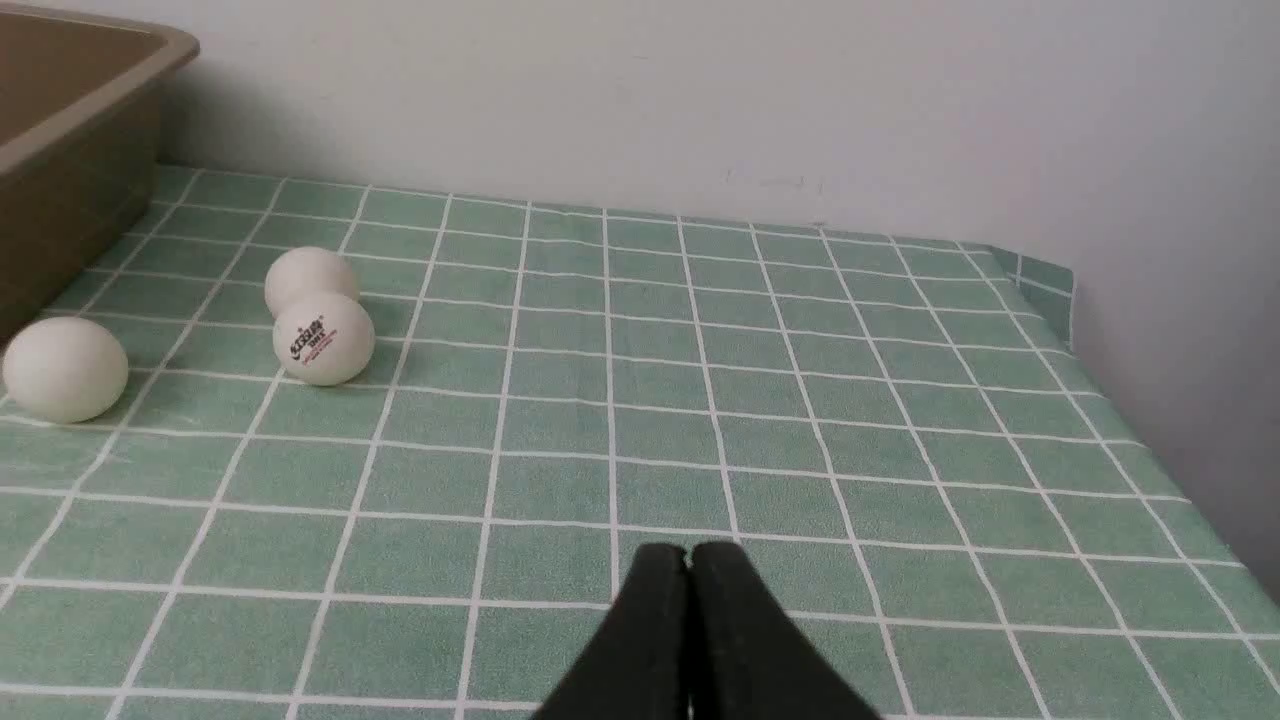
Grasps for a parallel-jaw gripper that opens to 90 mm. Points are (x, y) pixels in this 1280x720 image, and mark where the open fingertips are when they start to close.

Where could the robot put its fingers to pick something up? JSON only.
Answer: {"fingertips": [[221, 366], [426, 356]]}

